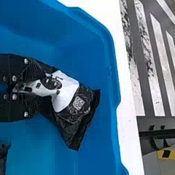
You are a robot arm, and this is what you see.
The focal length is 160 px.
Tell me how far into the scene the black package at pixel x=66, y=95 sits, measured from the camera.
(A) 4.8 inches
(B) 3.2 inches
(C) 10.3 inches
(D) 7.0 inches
(D) 7.0 inches
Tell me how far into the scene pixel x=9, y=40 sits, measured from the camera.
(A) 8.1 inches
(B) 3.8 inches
(A) 8.1 inches
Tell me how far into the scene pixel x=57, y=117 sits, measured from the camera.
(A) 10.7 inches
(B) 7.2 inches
(B) 7.2 inches
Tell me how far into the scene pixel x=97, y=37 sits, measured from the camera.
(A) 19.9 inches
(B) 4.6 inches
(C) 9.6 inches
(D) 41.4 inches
(C) 9.6 inches
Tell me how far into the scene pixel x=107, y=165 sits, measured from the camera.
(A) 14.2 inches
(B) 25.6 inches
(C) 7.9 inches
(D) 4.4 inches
(C) 7.9 inches
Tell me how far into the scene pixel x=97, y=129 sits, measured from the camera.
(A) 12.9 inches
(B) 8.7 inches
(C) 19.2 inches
(B) 8.7 inches
